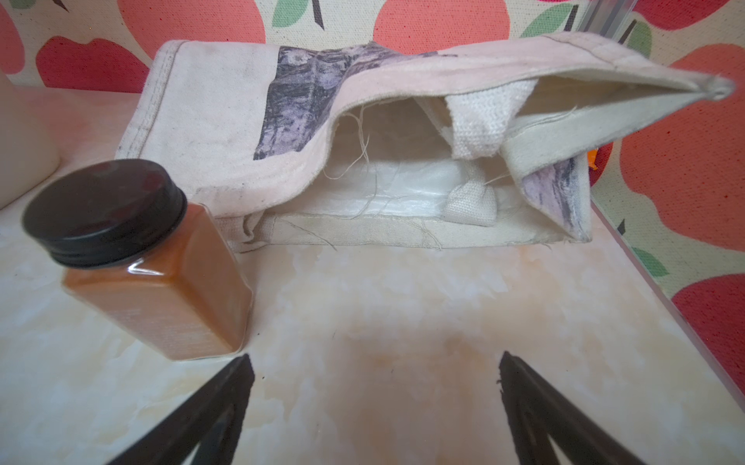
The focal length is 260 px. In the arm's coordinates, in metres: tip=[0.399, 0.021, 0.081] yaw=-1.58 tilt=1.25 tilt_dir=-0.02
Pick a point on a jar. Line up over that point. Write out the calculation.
Jar: at (138, 244)
Where the gripper would land: (369, 416)
Offset right in the image ≈ -0.087 m
Offset up in the image ≈ 0.029 m
Image right, in the arm's axes = (cos(yaw), sin(yaw)) = (cos(-1.58), sin(-1.58)) = (-0.009, -1.000)
Image up, in the arm's axes = (-sin(yaw), cos(yaw)) = (1.000, -0.009)
Move = offset right · image right + offset up · image up = -0.087 · (-0.009, -1.000) + 0.029 · (1.000, -0.009) = (0.030, 0.087) m
Goal = tip + move = (0.399, 0.021) + (0.030, 0.087) = (0.429, 0.108) m
Length of the move = √(0.030² + 0.087²) = 0.092 m
Already lined up (within 0.02 m)? 0.092 ≥ 0.02, so no
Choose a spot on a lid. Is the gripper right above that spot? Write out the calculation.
Lid: at (104, 214)
Where the gripper would land: (369, 416)
Offset right in the image ≈ -0.095 m
Offset up in the image ≈ 0.033 m
Image right, in the arm's axes = (cos(yaw), sin(yaw)) = (cos(-1.58), sin(-1.58)) = (-0.009, -1.000)
Image up, in the arm's axes = (-sin(yaw), cos(yaw)) = (1.000, -0.009)
Move = offset right · image right + offset up · image up = -0.095 · (-0.009, -1.000) + 0.033 · (1.000, -0.009) = (0.034, 0.095) m
Goal = tip + move = (0.399, 0.021) + (0.034, 0.095) = (0.433, 0.116) m
Length of the move = √(0.034² + 0.095²) = 0.101 m
Lined up (within 0.02 m)? 0.101 ≥ 0.02, so no
